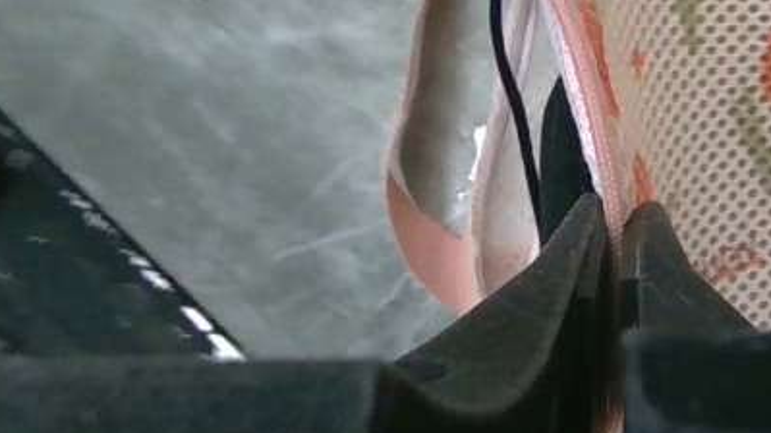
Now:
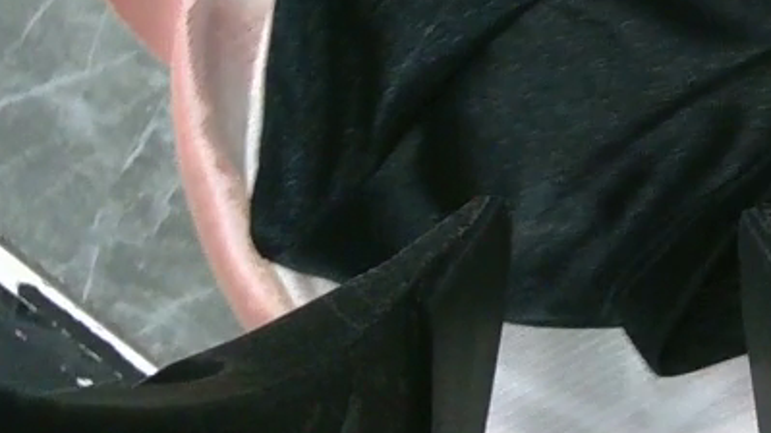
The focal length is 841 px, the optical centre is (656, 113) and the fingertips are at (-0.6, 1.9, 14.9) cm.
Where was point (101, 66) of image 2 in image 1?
[371, 225]
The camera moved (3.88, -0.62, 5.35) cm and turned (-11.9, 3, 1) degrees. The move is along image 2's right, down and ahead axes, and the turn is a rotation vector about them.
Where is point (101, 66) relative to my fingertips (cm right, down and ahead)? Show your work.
Match in image 1: (371, 225)
Lens distortion: small
Corrected for the turn = (371, 225) rotated by (11.9, -3, -1) degrees = (323, 55)
Disparity in x = 323 - 101 = 222 px
Pixels from centre = 323 - 656 = -333 px
Depth = (focal length * move right - pixels from centre * move ahead) / disparity = (841 * 3.88 - (-333) * 5.35) / 222 = (3263.08 - (-1781.55)) / 222 = 5044.63 / 222 = 22.7 cm
Right of the camera ≈ -15.2 cm
Down from the camera ≈ -1.3 cm
From the fingertips = (right, down, depth) - fingertips = (-15.2, -1.3, 22.7) - (-0.6, 1.9, 14.9) = (-14.6, -3.2, 7.8) cm
Between the fingers? no
